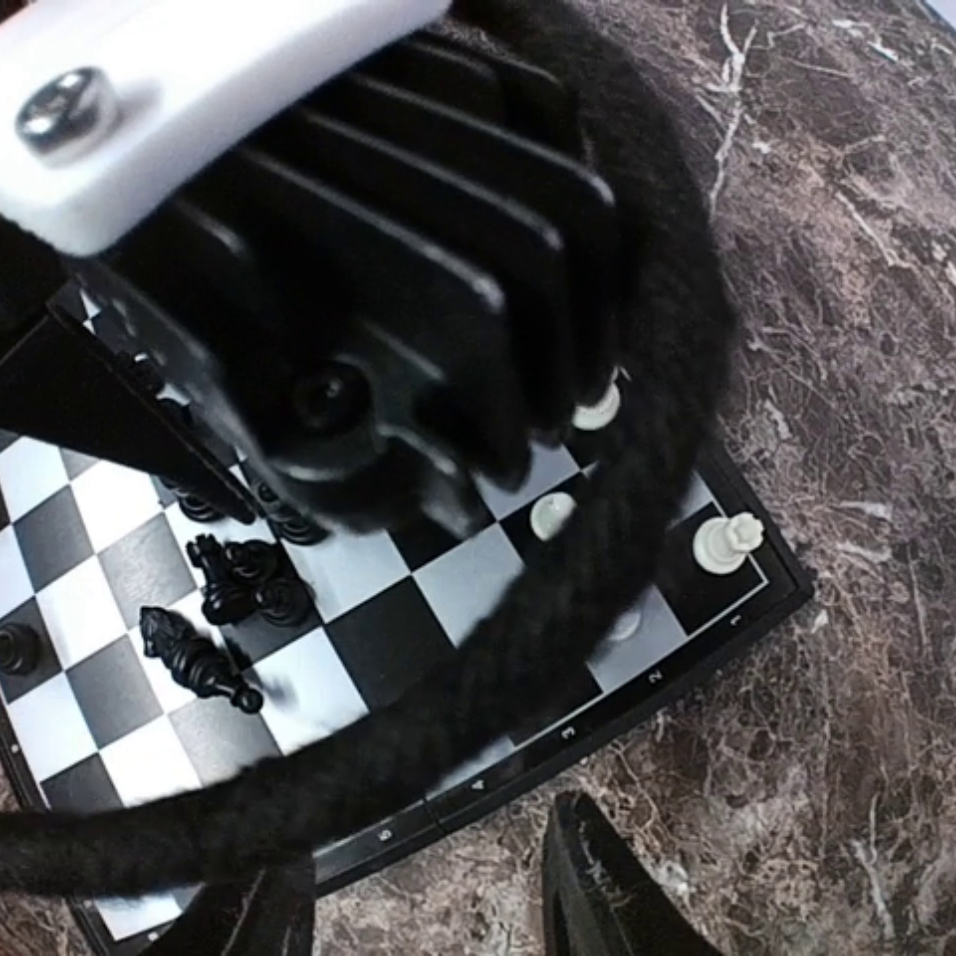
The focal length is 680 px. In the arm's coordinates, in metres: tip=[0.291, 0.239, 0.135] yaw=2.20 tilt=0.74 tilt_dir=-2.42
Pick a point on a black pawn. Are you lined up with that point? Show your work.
Black pawn: pixel (12, 646)
Where the gripper would land, going straight down: (462, 745)
Offset right in the picture: about -0.159 m
Offset up in the picture: about 0.026 m
Picture right, in the arm's axes = (cos(yaw), sin(yaw)) = (cos(2.20), sin(2.20)) = (-0.589, 0.808)
Picture up, in the arm's axes = (-sin(yaw), cos(yaw)) = (-0.808, -0.589)
Move = offset right * picture right + offset up * picture up = -0.159 * (-0.589, 0.808) + 0.026 * (-0.808, -0.589) = (0.073, -0.144) m
Goal = tip + move = (0.291, 0.239) + (0.073, -0.144) = (0.364, 0.095) m
Distance to move = sqrt(0.073^2 + (-0.144)^2) = 0.161 m
Lined up (within 0.02 m)? 0.161 >= 0.02, so no
